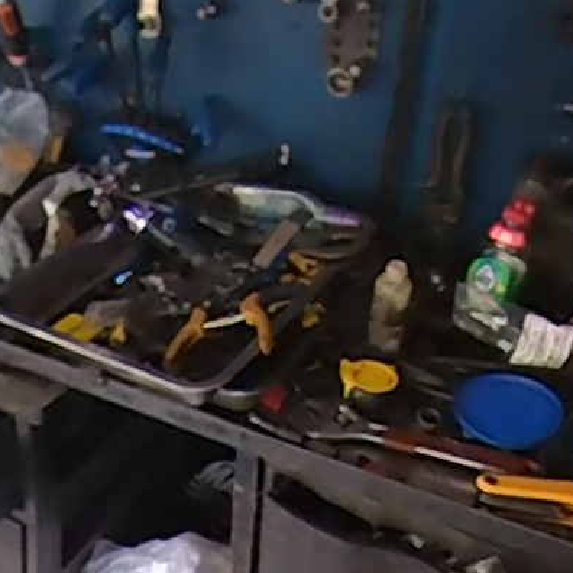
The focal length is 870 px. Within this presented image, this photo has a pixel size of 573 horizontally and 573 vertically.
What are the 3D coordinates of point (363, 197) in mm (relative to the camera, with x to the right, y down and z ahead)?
(100, -116, 1140)

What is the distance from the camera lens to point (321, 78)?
1097 millimetres

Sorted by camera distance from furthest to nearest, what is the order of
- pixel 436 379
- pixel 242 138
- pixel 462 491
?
pixel 242 138, pixel 436 379, pixel 462 491

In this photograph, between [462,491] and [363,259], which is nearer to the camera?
[462,491]

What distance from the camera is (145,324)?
88.7 centimetres

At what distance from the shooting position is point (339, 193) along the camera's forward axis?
115.4 centimetres

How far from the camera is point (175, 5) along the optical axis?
1.139 metres

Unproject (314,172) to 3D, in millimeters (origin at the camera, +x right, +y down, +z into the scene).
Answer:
(37, -150, 1154)

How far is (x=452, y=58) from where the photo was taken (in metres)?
1.035

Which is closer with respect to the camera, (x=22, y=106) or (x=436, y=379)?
(x=436, y=379)

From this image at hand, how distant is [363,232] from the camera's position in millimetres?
1062

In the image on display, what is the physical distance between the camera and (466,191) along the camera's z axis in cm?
108.2

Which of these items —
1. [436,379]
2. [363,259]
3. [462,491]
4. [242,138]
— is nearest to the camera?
[462,491]

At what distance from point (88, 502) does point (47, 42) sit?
81.4cm

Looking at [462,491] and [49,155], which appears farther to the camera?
[49,155]

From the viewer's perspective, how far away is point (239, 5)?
1.101m

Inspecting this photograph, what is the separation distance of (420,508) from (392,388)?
0.143 metres

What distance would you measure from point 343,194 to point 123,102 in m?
0.332

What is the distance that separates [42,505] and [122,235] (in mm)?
371

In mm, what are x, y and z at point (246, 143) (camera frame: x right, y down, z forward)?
(-55, -199, 1211)

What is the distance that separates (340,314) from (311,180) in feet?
0.616

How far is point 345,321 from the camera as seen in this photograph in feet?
3.633

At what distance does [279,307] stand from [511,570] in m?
0.347
